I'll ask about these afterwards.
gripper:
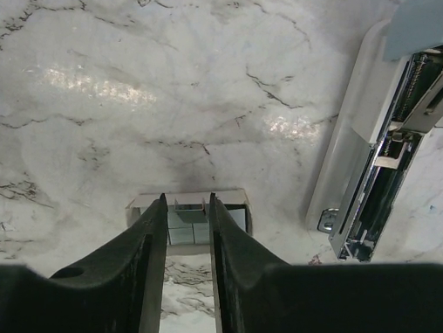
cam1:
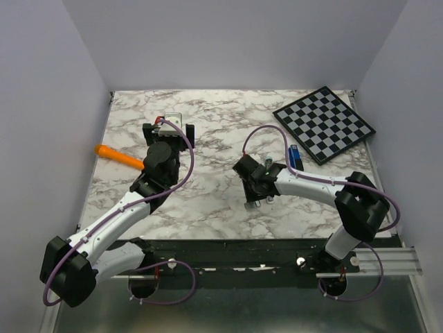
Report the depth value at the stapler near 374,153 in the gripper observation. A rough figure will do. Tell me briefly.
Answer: The depth is 13cm.
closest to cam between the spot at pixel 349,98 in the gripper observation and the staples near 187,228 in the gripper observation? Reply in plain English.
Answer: The spot at pixel 349,98 in the gripper observation, I think.
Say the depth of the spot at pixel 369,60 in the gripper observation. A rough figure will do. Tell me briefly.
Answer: 13cm from the camera.
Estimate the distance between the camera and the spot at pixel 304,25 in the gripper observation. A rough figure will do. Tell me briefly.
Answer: About 14cm from the camera.
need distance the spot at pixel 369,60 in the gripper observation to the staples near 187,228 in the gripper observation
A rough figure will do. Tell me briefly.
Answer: Best guess: 11cm.
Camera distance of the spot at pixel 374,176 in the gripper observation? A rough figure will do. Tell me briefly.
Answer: About 14cm.
